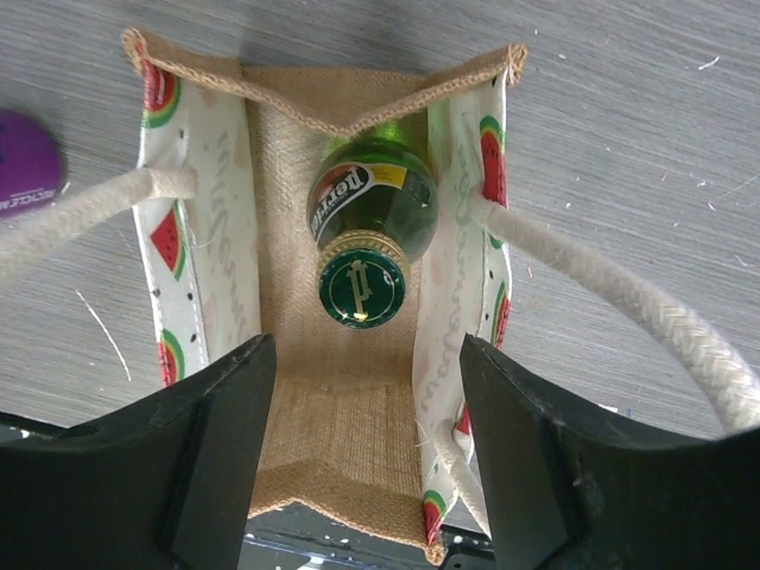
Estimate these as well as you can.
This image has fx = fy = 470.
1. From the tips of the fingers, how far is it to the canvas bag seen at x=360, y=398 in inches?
6.5 inches.
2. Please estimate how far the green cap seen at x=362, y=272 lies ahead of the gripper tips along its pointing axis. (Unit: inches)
0.2 inches.
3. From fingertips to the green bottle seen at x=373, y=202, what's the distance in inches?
2.2 inches.
